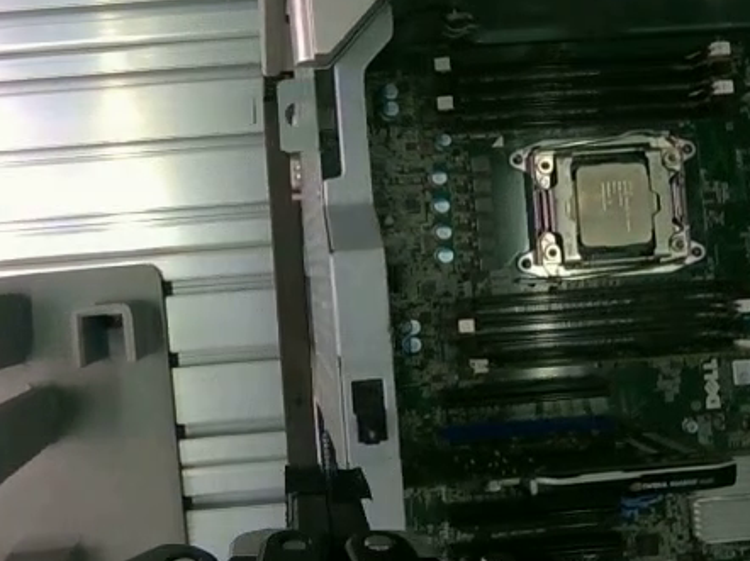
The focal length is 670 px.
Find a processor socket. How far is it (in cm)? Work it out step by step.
Position in the image: (613, 200)
Edge pixels: (532, 212), (684, 199)
Size in pixels = sqrt((684 - 532)^2 + (212 - 199)^2) = 153 px
True size ≈ 8.3 cm
Depth = focal length * true size / size in pixels = 670 * 8.3 / 153 = 36.3 cm
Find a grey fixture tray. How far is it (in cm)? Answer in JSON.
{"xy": [107, 421], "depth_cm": 36.3}
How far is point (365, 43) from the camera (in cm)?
22.3
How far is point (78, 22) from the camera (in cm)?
37.7
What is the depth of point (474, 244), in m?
0.357
